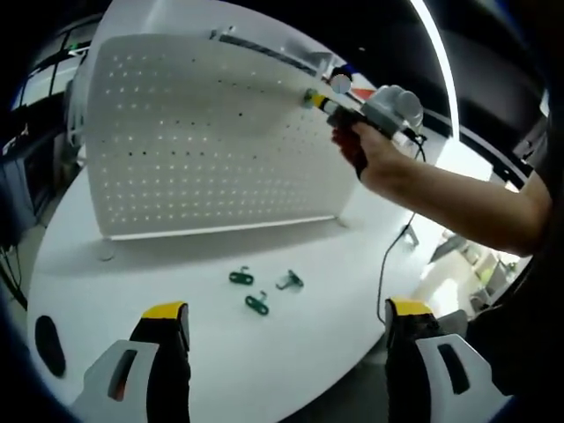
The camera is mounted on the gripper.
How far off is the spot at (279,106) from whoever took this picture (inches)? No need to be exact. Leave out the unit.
12
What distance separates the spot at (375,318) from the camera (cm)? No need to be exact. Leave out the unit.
33
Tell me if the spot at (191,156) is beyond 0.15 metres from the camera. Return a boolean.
True
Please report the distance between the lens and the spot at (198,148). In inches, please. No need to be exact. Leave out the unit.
11
